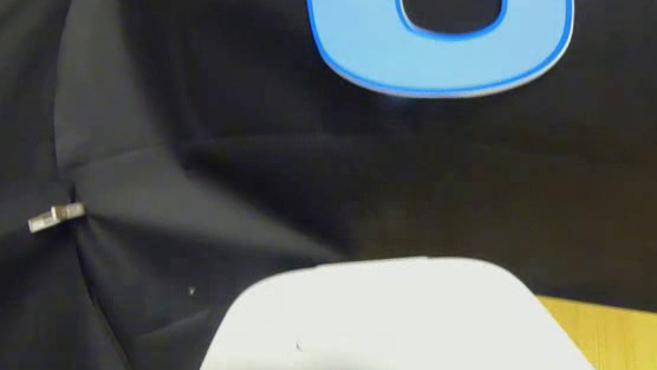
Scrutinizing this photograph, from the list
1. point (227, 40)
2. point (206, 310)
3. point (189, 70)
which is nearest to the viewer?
point (227, 40)

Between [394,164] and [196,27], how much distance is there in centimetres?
39.0

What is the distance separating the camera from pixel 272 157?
0.56 metres

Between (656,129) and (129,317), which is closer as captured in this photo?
(656,129)

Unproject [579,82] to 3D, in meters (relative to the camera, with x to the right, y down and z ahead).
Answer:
(0.241, -0.137, 0.316)

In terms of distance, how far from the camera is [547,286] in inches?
17.62

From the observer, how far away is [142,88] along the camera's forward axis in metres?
0.61

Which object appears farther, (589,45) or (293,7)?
(293,7)

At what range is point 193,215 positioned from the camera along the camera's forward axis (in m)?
0.67

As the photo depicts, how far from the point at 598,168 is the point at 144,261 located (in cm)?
73.7

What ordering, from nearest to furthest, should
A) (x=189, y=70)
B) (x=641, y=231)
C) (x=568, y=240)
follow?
(x=641, y=231) < (x=568, y=240) < (x=189, y=70)

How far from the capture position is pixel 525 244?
1.433ft

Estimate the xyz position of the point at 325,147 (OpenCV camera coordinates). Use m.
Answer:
(-0.005, -0.058, 0.512)

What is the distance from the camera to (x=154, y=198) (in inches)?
25.46

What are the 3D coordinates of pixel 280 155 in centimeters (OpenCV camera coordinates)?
(-7.1, -5.1, 55.4)

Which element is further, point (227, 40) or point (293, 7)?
point (227, 40)

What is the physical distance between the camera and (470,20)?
347mm

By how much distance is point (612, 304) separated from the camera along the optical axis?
1.320 ft

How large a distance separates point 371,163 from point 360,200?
0.233 ft

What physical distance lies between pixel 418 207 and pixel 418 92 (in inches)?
7.04

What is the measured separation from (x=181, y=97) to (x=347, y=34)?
316 millimetres

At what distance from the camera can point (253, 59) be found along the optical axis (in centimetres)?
49.7

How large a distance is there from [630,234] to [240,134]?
22.04 inches
